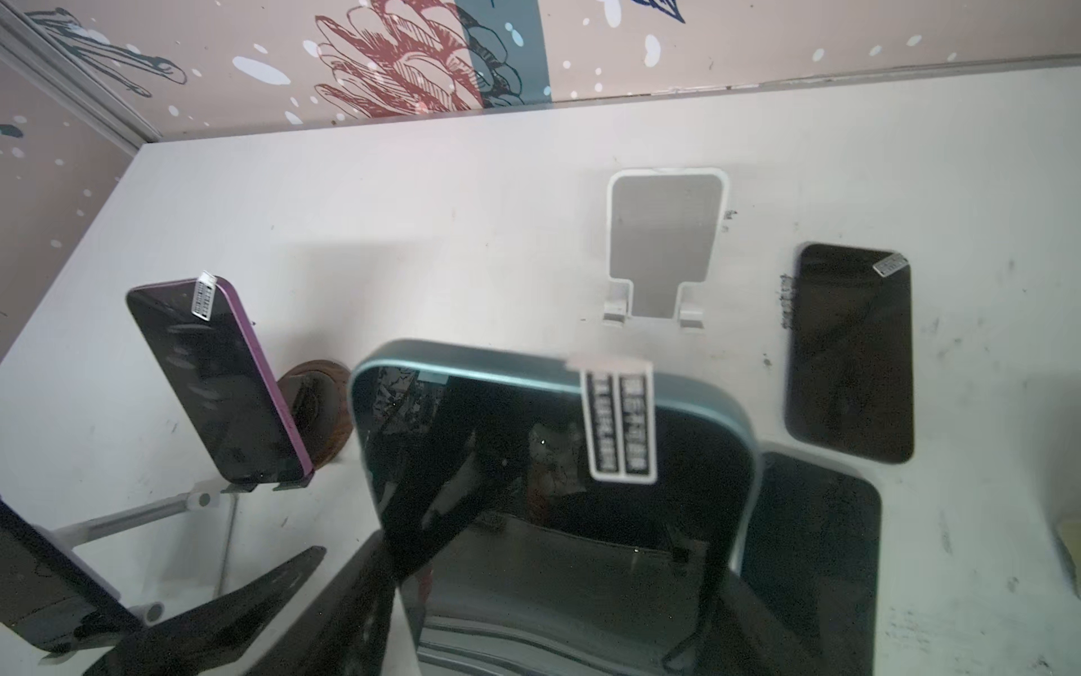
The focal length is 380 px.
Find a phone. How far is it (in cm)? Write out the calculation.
Pixel: (208, 355)
Opposite edges: (173, 281), (273, 482)
Span in the image = √((273 − 173)² + (482 − 281)²) = 225 px
True span ≈ 14.4 cm
Depth = focal length × true span / span in the image = 380 × 14.4 / 225 = 24.3 cm
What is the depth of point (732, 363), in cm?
28.8
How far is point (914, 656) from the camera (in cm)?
21.1
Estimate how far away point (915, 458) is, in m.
0.245
